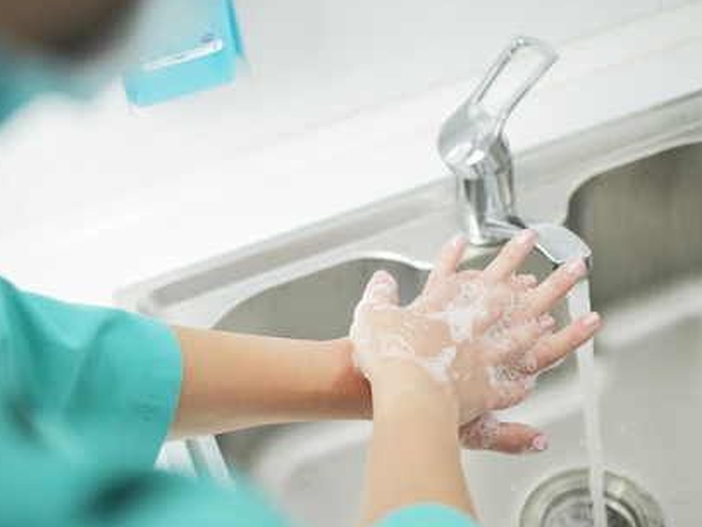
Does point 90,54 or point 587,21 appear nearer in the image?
point 90,54

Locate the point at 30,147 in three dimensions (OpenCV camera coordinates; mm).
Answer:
(-312, -113, 1100)

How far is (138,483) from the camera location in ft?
1.27

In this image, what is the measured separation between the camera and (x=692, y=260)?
1.23 meters

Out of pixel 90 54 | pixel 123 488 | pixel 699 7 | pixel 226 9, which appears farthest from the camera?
pixel 699 7

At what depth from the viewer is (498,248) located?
1103 mm

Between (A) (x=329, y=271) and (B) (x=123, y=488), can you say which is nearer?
(B) (x=123, y=488)

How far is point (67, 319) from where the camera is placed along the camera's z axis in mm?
729

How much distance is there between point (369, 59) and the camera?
1171 mm

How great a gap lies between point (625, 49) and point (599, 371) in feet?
1.14

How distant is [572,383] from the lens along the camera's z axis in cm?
121

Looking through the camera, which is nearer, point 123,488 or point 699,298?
point 123,488

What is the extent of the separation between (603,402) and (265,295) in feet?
1.22

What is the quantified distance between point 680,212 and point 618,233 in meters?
0.07

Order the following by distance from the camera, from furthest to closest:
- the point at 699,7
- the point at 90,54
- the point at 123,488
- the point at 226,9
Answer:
the point at 699,7 > the point at 226,9 > the point at 123,488 > the point at 90,54

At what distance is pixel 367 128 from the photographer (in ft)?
3.95

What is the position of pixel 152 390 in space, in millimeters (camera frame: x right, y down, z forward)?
(-133, 85, 760)

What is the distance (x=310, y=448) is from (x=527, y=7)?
51 cm

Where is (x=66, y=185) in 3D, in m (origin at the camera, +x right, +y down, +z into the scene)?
(-0.29, -0.08, 1.14)

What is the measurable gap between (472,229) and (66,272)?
40cm

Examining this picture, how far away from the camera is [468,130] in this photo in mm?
1037

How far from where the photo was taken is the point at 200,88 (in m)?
1.11

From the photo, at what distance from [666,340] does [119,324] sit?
0.68 m
